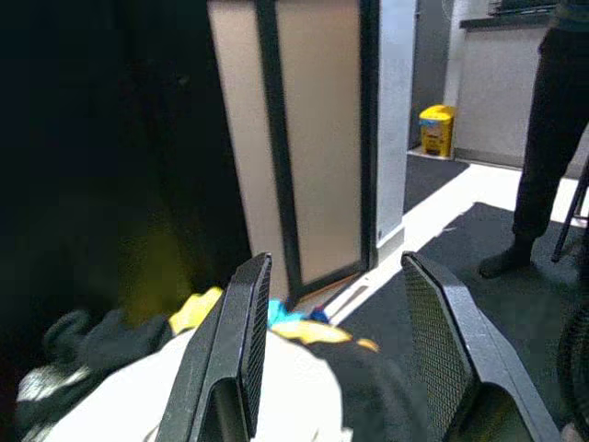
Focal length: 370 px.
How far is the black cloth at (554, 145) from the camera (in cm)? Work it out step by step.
Physical span ≈ 59.5 cm
Edge pixels: (541, 234), (572, 32)
Span in pixels = √((572 - 541)² + (234 - 32)²) = 204 px
Distance from the camera = focal length · physical span / span in pixels = 370 · 59.5 / 204 = 107.9 cm
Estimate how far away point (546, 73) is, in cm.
99.6
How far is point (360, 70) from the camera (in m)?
1.050
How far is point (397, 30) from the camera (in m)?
1.081
